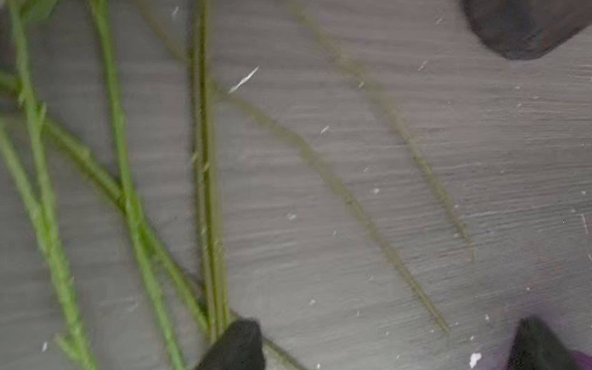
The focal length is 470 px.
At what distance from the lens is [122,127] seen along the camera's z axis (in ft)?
0.942

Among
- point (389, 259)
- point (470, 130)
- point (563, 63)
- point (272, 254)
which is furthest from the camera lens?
point (563, 63)

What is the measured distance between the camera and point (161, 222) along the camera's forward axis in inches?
11.49

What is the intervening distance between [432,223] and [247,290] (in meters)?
0.137

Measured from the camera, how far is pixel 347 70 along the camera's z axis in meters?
0.337

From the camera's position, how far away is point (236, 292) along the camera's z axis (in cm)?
30.1

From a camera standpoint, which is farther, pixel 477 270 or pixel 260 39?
pixel 477 270

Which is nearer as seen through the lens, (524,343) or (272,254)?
(524,343)

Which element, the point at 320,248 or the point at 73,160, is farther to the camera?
the point at 320,248

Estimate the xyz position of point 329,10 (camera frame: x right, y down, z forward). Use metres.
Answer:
(0.025, -0.122, 0.337)

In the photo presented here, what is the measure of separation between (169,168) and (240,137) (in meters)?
0.044

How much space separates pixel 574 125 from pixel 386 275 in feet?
0.783

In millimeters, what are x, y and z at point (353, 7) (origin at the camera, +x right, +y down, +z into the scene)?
(45, -128, 344)

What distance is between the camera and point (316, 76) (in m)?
0.329

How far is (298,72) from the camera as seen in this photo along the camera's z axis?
32.5 centimetres

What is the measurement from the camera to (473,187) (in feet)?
1.191

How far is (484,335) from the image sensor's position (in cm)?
35.2

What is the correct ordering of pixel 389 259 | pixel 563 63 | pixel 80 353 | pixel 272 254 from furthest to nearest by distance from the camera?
pixel 563 63
pixel 389 259
pixel 272 254
pixel 80 353

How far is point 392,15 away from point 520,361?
30.8cm

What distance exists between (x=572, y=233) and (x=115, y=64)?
1.228 feet

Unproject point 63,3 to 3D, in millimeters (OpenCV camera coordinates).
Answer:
(-131, -100, 284)

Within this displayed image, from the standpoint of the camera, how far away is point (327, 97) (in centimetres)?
33.0

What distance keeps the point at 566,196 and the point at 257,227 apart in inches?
10.82
